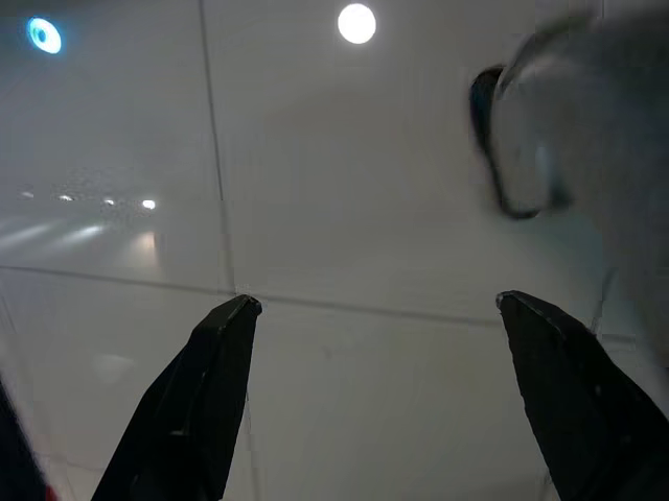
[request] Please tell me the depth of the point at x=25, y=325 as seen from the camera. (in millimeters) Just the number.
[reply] 883
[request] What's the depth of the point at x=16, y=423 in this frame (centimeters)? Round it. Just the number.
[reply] 98
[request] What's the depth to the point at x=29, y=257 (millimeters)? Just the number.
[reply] 836
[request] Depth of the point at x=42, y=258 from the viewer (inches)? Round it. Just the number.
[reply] 33
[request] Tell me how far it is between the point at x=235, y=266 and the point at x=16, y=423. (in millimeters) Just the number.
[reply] 731
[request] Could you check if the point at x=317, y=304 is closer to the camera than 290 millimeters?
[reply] No
